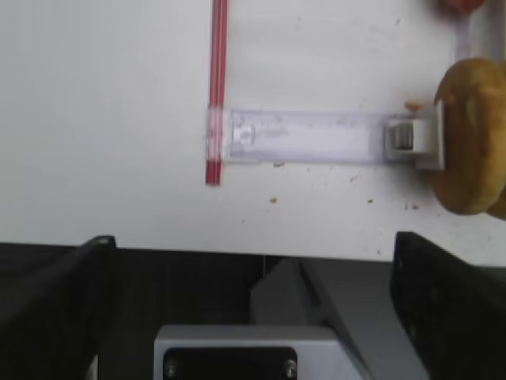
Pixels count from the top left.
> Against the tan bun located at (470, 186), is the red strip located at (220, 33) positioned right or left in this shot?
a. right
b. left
b
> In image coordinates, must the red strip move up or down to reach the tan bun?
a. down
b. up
a
